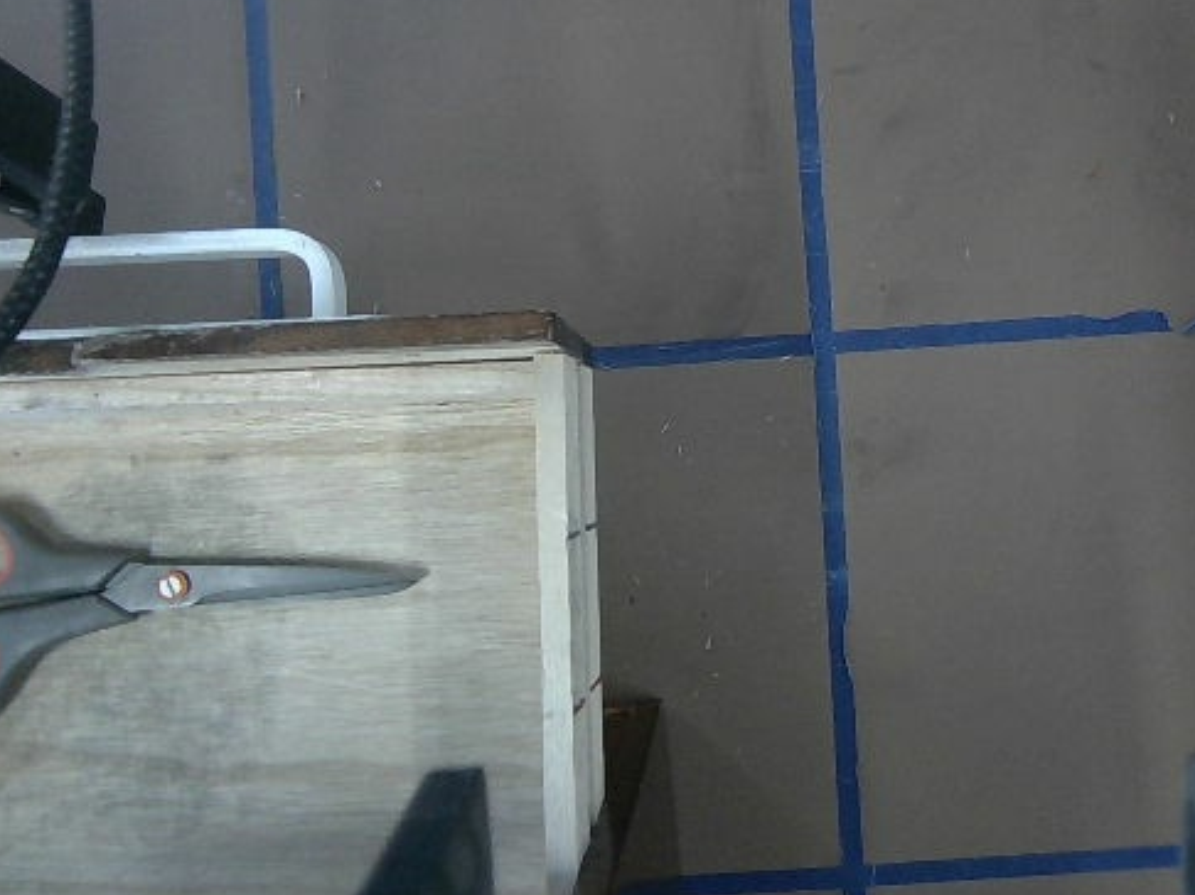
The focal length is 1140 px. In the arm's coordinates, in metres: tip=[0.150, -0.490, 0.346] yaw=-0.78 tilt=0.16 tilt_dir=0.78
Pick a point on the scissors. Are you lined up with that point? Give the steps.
Scissors: pixel (25, 593)
Where the gripper would land: (778, 552)
Gap right in the image ≈ -0.257 m
Gap up in the image ≈ 0.004 m
Image right, in the arm's axes = (cos(yaw), sin(yaw)) = (cos(-0.78), sin(-0.78)) = (0.711, -0.703)
Image up, in the arm's axes = (-sin(yaw), cos(yaw)) = (0.703, 0.711)
Move = gap right * image right + gap up * image up = -0.257 * (0.711, -0.703) + 0.004 * (0.703, 0.711) = (-0.180, 0.184) m
Goal = tip + move = (0.150, -0.490) + (-0.180, 0.184) = (-0.030, -0.306) m
Distance to move = sqrt((-0.180)^2 + 0.184^2) = 0.257 m
Lined up (within 0.02 m)? 0.257 >= 0.02, so no
